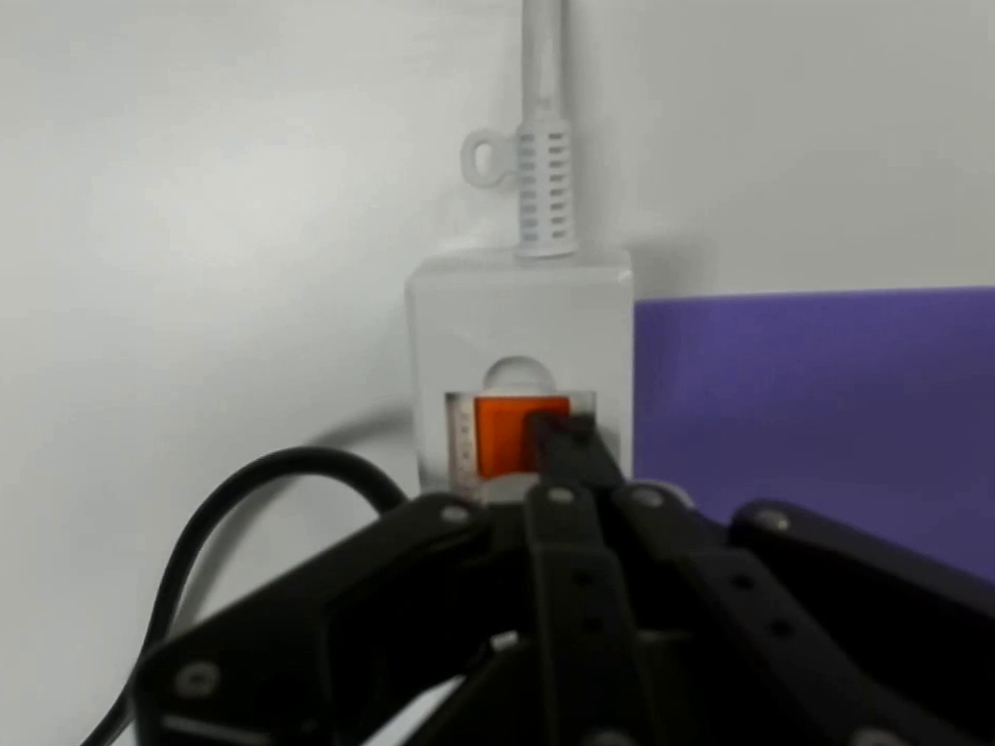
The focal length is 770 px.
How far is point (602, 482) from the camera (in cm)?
13.5
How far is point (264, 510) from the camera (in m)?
0.23
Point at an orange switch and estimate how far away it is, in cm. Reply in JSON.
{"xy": [501, 410], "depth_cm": 16.9}
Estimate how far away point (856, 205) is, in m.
0.18
